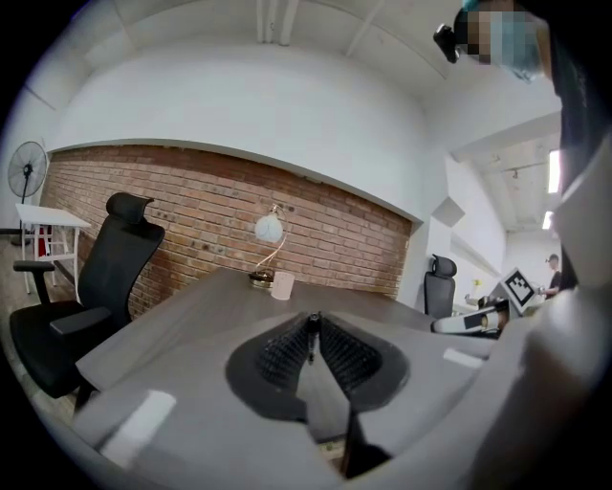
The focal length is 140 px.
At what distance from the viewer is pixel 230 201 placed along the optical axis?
78.7cm

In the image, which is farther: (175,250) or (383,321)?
(175,250)

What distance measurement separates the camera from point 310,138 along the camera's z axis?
0.758 m

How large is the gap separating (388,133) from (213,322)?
1.546 metres

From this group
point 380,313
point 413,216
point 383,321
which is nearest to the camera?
point 383,321

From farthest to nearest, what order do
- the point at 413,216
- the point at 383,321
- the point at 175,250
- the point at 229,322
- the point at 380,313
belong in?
the point at 413,216 → the point at 175,250 → the point at 380,313 → the point at 383,321 → the point at 229,322

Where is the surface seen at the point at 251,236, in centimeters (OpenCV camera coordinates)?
(-34.2, -3.7, 82.4)

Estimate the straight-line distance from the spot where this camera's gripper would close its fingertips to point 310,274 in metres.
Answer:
0.824

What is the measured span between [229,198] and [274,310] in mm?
695

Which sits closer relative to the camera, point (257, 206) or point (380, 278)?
point (257, 206)

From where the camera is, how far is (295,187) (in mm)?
883

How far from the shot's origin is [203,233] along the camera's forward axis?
0.749m

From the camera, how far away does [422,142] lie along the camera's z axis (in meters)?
1.039

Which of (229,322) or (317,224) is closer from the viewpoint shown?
(229,322)

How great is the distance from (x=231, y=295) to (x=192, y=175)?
799 mm

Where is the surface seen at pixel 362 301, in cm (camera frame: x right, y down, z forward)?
(31.2, 33.6, 75.8)

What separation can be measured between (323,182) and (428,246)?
97.0 cm

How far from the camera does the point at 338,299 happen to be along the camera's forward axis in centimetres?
73.5

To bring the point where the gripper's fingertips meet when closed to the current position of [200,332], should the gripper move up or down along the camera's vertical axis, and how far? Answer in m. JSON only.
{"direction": "down", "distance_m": 0.147}

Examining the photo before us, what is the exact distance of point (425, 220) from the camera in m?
1.006

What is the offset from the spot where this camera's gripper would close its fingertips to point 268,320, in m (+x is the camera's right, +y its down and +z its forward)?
(-0.127, 0.176, 0.280)

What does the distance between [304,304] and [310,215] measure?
0.551 m

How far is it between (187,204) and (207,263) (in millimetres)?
388

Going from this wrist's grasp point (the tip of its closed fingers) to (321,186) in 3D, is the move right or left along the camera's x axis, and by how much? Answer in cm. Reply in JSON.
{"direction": "right", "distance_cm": 8.3}

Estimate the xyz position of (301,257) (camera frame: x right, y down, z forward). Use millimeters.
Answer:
(-41, 94, 904)

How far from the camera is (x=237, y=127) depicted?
64.9cm

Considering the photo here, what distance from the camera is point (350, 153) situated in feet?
2.712
